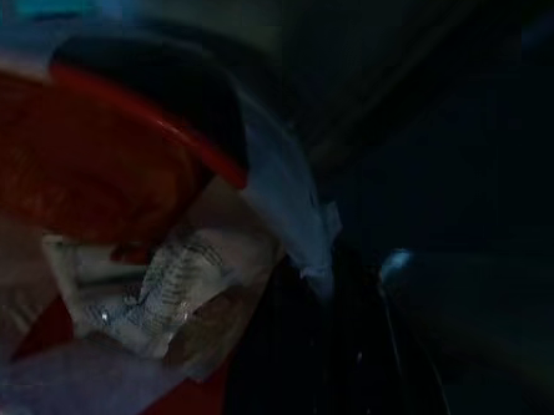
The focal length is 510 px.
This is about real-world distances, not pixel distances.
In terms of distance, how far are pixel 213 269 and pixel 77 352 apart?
5.7 centimetres

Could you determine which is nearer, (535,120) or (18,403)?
(18,403)

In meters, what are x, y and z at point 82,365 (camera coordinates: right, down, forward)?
(-0.056, 0.046, 0.148)

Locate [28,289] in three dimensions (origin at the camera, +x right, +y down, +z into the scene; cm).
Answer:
(-7.4, 2.5, 15.2)

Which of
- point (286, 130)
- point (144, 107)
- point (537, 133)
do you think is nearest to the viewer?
point (144, 107)

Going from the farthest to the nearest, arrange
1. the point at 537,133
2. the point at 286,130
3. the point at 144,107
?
the point at 537,133
the point at 286,130
the point at 144,107

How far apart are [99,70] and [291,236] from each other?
0.118 ft

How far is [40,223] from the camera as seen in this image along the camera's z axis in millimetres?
145

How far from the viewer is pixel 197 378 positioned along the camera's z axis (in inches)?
5.76

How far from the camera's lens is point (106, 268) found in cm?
14.2

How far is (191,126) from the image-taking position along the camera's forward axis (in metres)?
0.068

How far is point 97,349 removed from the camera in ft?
0.493

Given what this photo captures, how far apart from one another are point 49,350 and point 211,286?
59 mm

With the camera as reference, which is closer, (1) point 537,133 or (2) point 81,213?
(2) point 81,213

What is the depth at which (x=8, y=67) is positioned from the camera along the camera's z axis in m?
0.072

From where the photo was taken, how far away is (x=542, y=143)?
2.984ft

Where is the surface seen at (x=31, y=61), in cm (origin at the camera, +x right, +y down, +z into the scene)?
(-3.4, -2.0, 7.0)

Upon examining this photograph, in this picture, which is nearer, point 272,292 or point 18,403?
point 272,292

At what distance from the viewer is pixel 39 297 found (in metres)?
0.153

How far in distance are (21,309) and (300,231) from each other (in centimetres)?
11.0

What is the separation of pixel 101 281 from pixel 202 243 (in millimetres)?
39

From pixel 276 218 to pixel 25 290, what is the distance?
109 millimetres

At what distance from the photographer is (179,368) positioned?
0.148m
